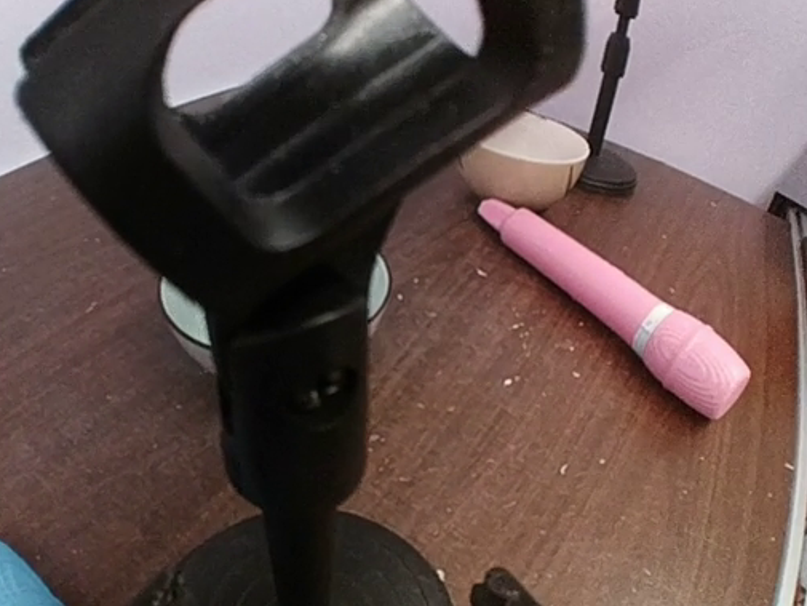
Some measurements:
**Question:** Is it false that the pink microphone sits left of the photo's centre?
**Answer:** yes

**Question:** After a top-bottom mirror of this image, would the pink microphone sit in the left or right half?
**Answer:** right

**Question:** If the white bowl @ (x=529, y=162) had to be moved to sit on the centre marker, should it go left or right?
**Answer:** left

